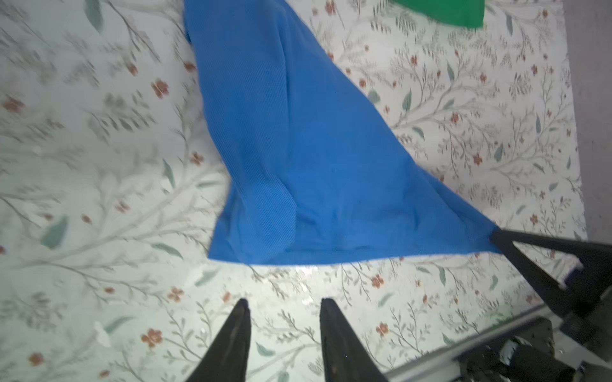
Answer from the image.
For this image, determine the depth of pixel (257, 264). Approx. 25.5 cm
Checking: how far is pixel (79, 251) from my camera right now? Approx. 21.4 cm
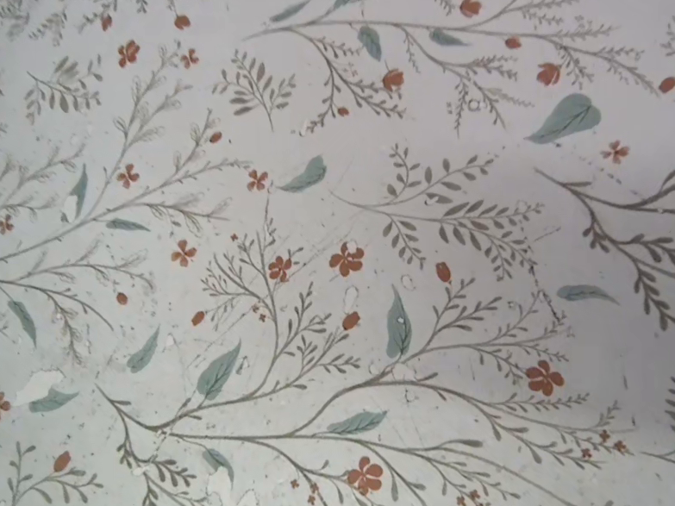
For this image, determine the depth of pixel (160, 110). Approx. 34.7 cm
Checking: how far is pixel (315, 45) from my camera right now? Approx. 32.7 cm
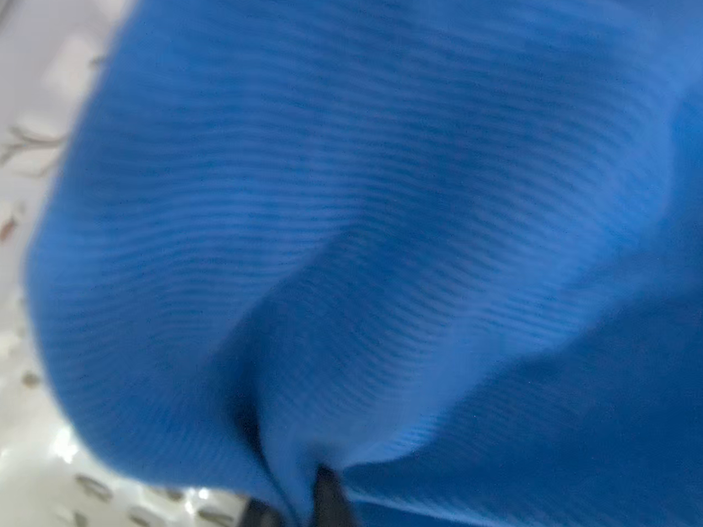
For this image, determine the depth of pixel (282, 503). Approx. 8.1 cm
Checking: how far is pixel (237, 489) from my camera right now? Approx. 7.9 cm
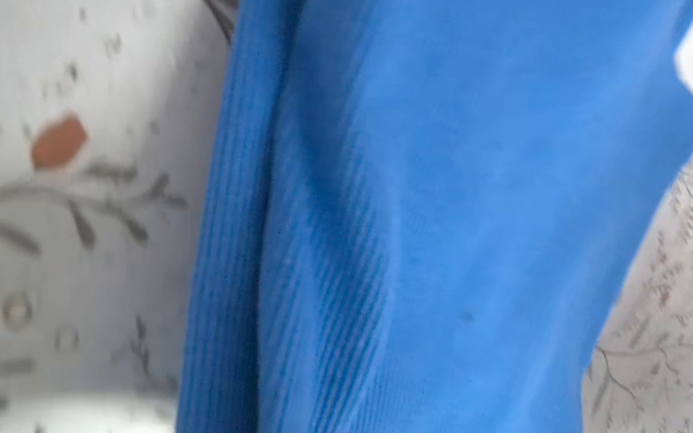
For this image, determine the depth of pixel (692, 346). Approx. 41.3 cm
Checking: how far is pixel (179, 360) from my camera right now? Approx. 12.1 cm
